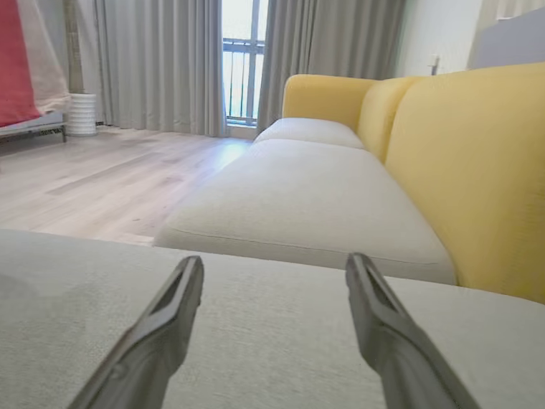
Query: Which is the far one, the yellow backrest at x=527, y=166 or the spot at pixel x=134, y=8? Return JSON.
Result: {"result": "spot at pixel x=134, y=8"}
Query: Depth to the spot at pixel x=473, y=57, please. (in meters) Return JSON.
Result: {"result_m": 1.61}
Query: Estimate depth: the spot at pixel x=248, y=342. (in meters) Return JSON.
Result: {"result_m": 0.29}
